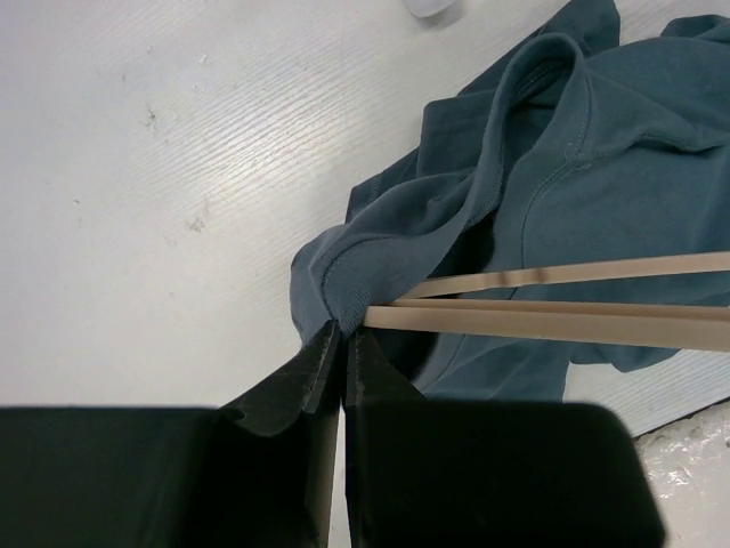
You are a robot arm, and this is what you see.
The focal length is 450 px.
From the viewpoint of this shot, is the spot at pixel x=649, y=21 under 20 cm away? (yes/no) No.
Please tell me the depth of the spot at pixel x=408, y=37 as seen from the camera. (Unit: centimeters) Roughly 31.6 cm.
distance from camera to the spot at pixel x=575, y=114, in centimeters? Roughly 24.5 cm.
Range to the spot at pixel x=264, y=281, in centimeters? Roughly 36.1 cm.
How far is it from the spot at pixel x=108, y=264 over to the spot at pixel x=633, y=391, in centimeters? Roughly 44.2 cm.
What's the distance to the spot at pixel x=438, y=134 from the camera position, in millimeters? Roughly 305 mm.
